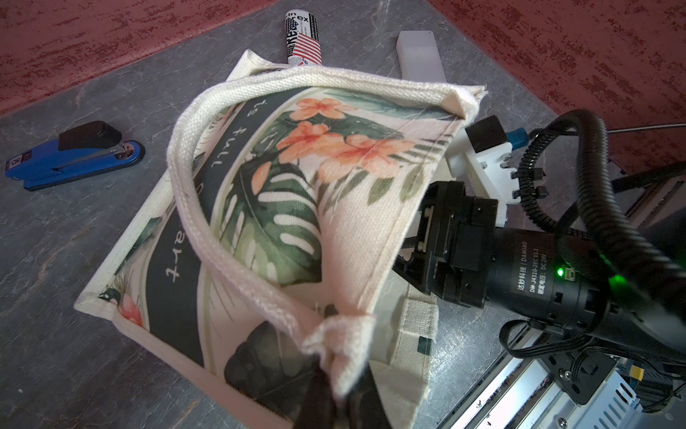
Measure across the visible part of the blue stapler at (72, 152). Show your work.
Physical size ≈ 6.5 cm
Edge pixels: (66, 131), (79, 178)
Size in pixels = √((79 - 66)² + (178 - 131)²) = 49 px
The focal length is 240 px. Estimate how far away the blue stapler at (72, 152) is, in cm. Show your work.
Depth = focal length × physical size / size in pixels = 240 × 6.5 / 49 = 31.8 cm
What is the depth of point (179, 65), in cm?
43.9
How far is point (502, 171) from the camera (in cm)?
19.5
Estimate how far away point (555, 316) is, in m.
0.143
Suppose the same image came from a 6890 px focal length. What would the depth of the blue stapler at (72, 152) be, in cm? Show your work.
Depth = focal length × physical size / size in pixels = 6890 × 6.5 / 49 = 914.0 cm
